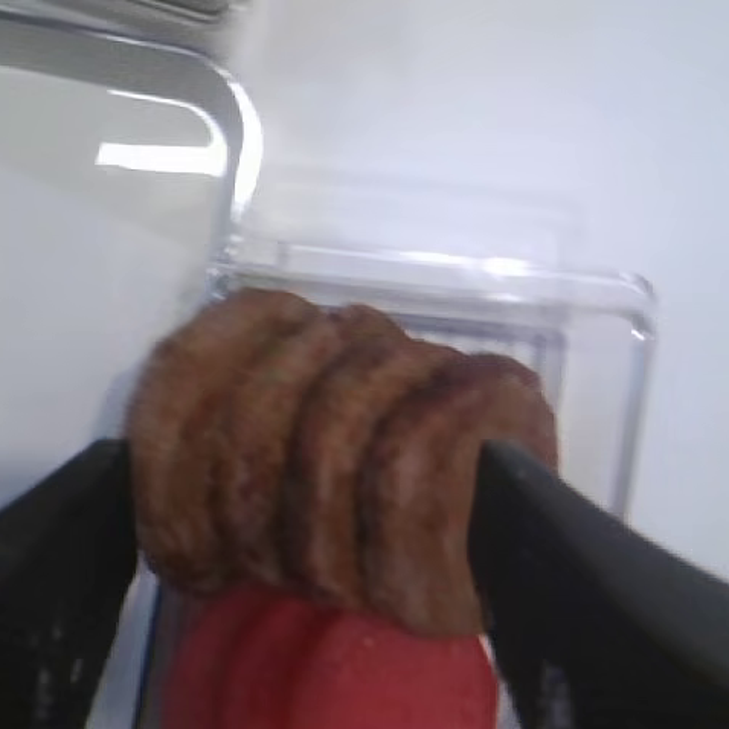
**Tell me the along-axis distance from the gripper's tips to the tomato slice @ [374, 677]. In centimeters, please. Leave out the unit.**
7.7

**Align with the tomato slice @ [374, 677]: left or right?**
right

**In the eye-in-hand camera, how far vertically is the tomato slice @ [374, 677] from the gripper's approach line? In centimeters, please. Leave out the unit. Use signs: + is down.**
11.8

